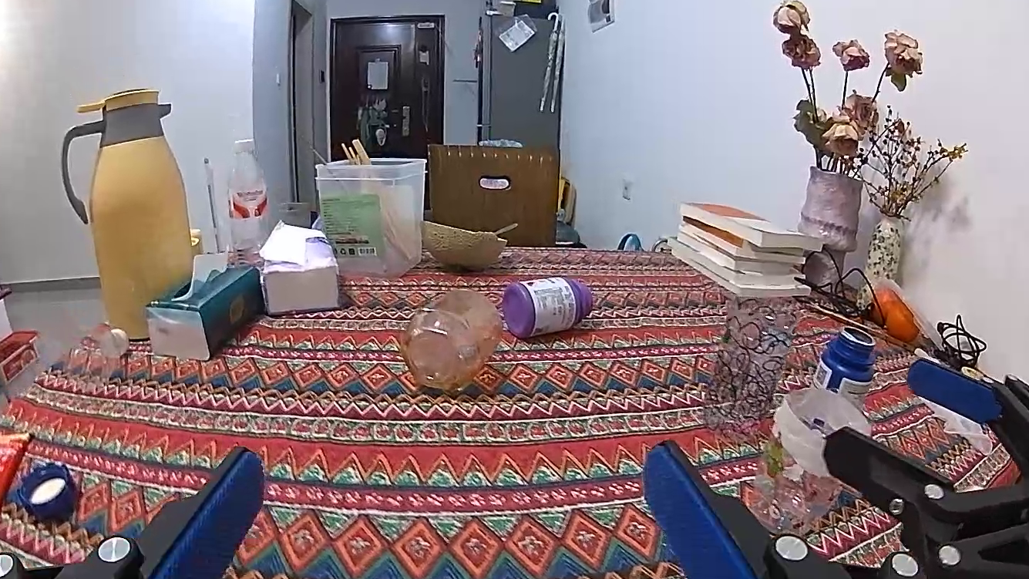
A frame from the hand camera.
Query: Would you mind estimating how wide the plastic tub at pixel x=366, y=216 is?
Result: 16.1 cm.
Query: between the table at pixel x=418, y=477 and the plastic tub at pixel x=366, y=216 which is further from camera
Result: The plastic tub.
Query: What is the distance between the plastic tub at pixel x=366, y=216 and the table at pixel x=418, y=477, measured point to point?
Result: 46.4 cm.
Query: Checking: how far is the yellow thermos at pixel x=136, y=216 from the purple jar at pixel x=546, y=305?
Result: 49.3 cm.
